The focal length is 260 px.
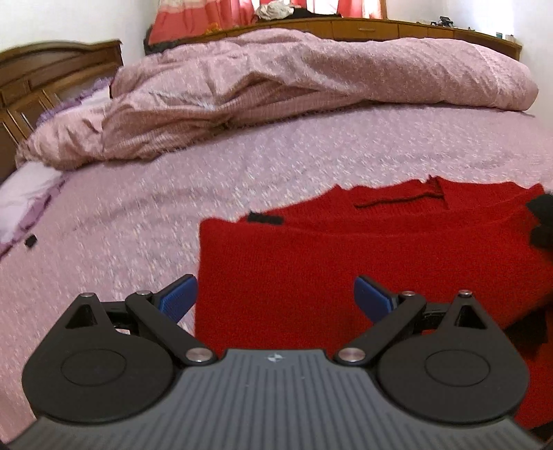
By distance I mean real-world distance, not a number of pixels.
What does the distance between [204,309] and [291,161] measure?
28.7 cm

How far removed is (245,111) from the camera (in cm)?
52.1

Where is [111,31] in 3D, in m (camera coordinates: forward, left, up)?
(1.305, 1.281, 1.448)

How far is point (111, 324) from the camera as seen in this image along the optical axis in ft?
0.219

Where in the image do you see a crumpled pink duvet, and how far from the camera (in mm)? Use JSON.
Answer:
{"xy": [294, 86], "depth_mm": 498}

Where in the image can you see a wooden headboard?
[41,80]

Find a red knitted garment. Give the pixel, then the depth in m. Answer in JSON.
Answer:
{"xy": [345, 260], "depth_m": 0.200}

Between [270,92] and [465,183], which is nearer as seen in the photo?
[465,183]

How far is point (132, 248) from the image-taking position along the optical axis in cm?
29.6

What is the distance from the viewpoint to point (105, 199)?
0.411 meters

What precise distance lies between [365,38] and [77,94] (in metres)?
2.188

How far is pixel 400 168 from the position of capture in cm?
34.8

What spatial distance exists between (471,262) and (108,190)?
22.47 inches

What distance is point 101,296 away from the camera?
0.235 m

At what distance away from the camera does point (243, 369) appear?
2.15 inches

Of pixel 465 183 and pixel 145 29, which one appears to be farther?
pixel 145 29

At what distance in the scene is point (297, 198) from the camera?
1.073 ft

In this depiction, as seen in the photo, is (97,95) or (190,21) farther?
(190,21)

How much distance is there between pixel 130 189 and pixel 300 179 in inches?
12.12

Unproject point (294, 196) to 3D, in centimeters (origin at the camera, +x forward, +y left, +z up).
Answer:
(33.2, -2.4, 2.7)
